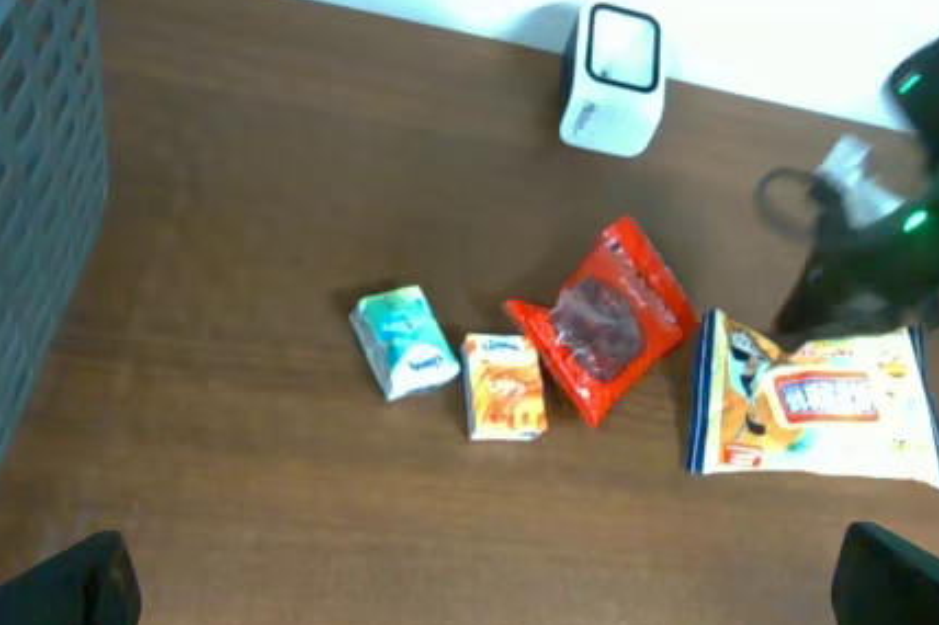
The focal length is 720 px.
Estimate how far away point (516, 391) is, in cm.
50.2
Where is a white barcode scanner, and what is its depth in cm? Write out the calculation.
Pixel: (613, 71)
Edges: (610, 151), (615, 7)
Apparent size = sqrt((615 - 610)**2 + (151 - 7)**2) = 144 px
Actual size ~ 13.3 cm
Depth = focal length * actual size / apparent size = 720 * 13.3 / 144 = 66.5 cm
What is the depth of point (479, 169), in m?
0.64
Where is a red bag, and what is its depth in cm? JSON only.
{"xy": [617, 321], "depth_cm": 55.8}
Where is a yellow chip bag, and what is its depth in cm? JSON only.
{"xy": [823, 408], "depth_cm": 52.3}
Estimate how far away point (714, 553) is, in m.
0.51
